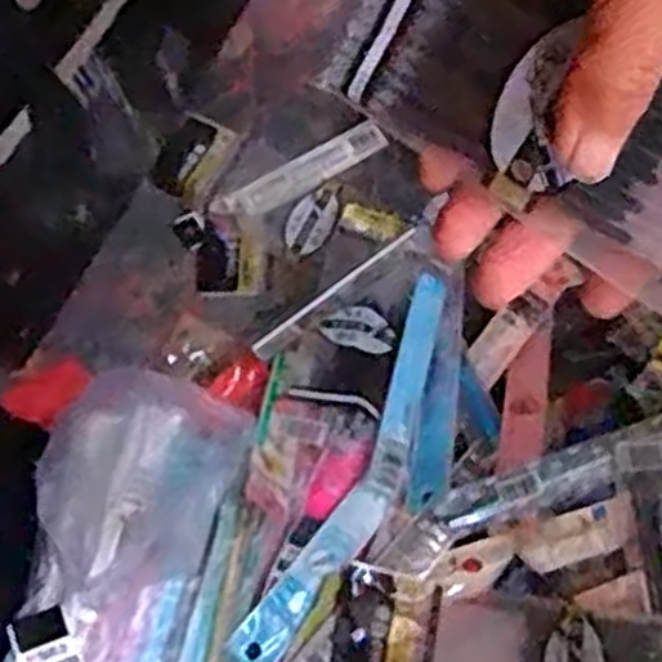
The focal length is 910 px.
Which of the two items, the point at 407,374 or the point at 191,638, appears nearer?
the point at 191,638

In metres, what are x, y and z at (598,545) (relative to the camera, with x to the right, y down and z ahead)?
(0.145, 0.114, 0.494)

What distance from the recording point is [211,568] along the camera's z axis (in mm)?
472

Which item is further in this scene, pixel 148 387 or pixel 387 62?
pixel 148 387

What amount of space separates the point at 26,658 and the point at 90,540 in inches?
2.04

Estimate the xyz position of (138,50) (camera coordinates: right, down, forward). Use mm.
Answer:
(-118, -176, 569)

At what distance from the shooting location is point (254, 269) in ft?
2.041

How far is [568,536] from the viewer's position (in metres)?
0.497

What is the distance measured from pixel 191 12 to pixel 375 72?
15.90 inches

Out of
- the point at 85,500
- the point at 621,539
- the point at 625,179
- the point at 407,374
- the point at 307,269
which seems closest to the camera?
the point at 625,179

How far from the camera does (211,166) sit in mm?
641

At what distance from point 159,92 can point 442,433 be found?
0.934 ft

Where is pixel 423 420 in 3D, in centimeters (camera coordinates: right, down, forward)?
(5.5, 5.0, 53.5)

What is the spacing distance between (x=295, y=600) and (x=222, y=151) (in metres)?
0.310

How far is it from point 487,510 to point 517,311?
131mm

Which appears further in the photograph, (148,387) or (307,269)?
(307,269)

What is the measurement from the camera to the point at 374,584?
0.492 m

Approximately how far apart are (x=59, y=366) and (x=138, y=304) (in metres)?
0.061

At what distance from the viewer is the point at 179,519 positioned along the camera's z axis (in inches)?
17.68

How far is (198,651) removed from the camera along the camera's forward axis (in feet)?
1.530

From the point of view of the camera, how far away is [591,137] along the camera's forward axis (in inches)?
7.86

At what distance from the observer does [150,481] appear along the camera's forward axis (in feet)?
1.494

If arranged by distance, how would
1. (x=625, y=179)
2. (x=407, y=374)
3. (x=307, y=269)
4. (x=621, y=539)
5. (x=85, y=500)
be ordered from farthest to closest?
(x=307, y=269)
(x=407, y=374)
(x=621, y=539)
(x=85, y=500)
(x=625, y=179)
